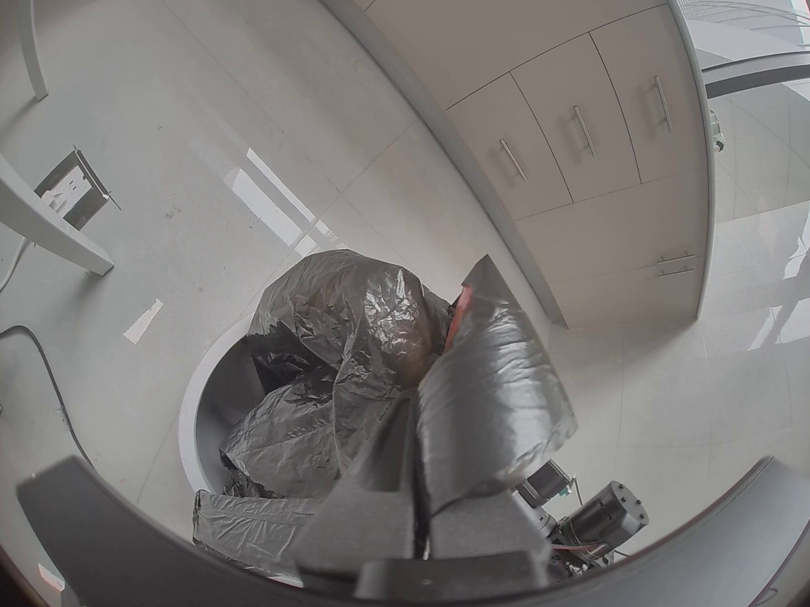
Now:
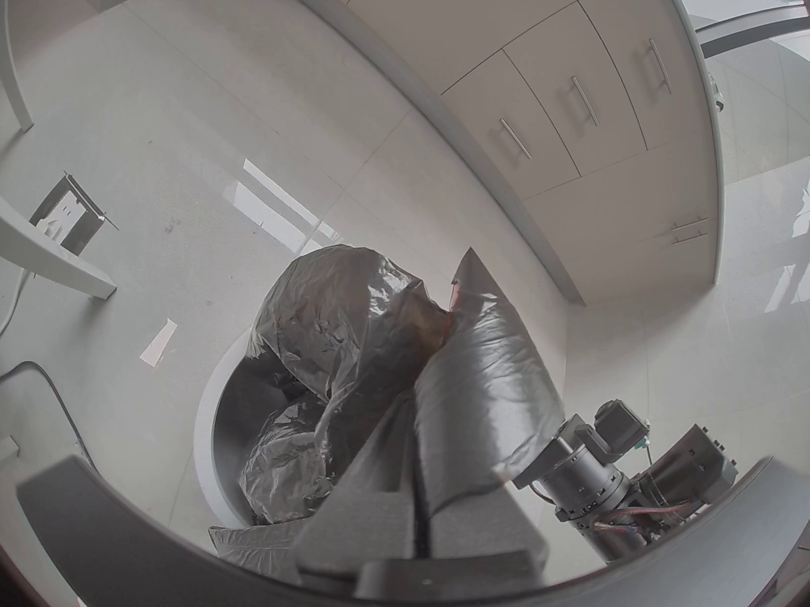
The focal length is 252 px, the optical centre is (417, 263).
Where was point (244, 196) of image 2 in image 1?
[247, 187]
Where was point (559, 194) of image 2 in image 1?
[551, 218]
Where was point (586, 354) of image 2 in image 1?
[563, 375]
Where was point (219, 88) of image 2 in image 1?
[231, 81]
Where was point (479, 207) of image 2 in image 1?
[472, 222]
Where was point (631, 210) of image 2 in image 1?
[619, 240]
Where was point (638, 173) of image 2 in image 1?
[630, 205]
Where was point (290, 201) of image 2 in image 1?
[288, 200]
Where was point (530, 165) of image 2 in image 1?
[525, 187]
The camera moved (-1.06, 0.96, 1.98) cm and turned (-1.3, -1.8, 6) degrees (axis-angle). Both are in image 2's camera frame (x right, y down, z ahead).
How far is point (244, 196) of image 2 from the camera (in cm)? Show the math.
Match in image 1: (247, 187)
Lens distortion: too large to triangulate
Estimated depth ≈ 36.5 cm
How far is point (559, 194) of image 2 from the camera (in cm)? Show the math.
Match in image 1: (551, 218)
Lens distortion: too large to triangulate
Estimated depth ≈ 77.3 cm
